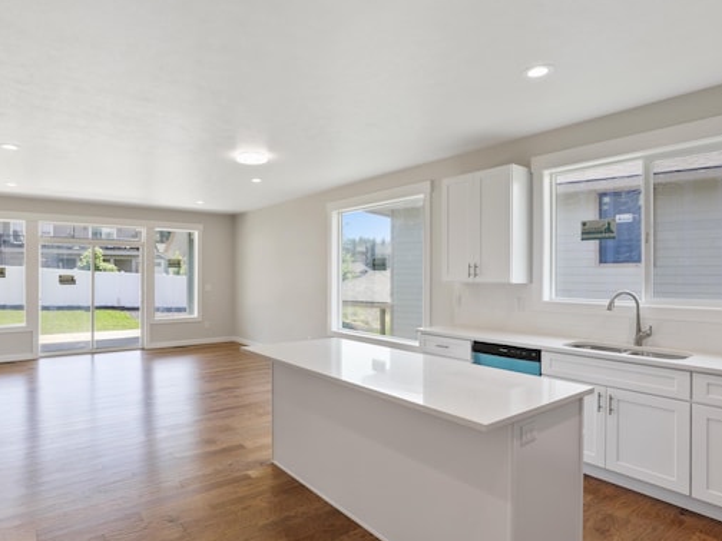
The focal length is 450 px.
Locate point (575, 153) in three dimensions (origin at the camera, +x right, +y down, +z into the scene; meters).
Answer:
(1.70, -0.93, 3.73)

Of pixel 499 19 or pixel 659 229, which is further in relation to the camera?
pixel 659 229

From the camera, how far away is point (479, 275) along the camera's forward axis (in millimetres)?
4161

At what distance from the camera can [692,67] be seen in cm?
278

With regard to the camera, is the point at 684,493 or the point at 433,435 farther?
the point at 684,493

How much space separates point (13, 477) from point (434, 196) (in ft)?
14.2

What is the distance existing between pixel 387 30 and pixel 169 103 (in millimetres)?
1698

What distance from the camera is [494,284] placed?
14.1 feet

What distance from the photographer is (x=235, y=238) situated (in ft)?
29.7

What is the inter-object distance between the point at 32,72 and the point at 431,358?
2.97m

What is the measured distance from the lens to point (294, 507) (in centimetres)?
275

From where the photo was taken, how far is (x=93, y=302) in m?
7.57

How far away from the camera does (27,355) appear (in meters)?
6.91

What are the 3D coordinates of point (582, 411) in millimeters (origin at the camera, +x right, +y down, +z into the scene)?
(1026, 658, 2210)

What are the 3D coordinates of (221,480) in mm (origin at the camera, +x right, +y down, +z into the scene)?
(-955, 1425, 3055)

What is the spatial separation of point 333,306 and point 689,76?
4673mm

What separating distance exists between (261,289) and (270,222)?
49.6 inches

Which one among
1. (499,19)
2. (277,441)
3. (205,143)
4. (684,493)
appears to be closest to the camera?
(499,19)

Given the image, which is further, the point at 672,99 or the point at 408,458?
the point at 672,99

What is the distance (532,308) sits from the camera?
4080 mm

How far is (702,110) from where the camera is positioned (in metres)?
3.12

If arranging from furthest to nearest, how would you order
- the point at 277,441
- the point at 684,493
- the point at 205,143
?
the point at 205,143 > the point at 277,441 > the point at 684,493

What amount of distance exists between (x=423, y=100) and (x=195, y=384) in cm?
431
